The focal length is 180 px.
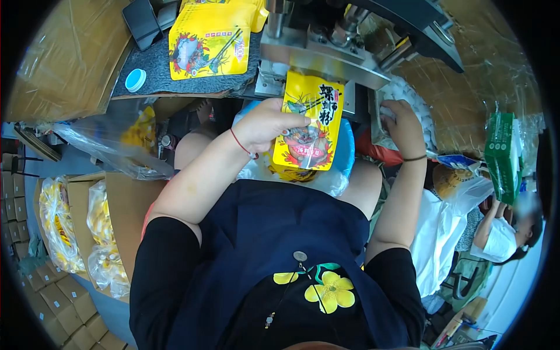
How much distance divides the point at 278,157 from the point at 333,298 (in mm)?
244

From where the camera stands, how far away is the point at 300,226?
35.9cm

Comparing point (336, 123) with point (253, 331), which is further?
point (336, 123)

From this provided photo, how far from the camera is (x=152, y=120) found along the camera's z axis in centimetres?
67.3

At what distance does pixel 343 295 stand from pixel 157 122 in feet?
3.922

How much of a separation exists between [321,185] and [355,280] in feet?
1.166

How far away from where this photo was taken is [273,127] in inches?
10.65

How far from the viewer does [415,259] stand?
1.877 ft

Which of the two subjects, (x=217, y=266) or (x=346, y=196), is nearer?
(x=217, y=266)

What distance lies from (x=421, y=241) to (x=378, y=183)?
42.1 cm

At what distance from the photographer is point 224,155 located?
0.889ft

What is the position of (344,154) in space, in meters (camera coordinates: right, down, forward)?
(0.213, -0.063, 0.522)

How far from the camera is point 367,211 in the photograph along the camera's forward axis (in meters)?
0.512

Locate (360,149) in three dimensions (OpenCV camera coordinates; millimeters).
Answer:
(476, -145, 929)

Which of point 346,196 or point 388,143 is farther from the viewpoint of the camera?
point 346,196

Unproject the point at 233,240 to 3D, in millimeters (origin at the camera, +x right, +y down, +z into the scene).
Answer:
(-76, 120, 312)

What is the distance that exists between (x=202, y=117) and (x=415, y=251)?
1.245 metres

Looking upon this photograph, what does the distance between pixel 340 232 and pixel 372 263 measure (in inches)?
4.25

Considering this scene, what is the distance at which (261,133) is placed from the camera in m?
0.270

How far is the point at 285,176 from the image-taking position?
26.90 inches

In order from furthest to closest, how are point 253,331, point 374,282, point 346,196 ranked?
point 346,196 > point 374,282 > point 253,331

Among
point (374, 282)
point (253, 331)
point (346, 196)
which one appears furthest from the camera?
point (346, 196)

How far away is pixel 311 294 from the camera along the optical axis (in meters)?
0.222
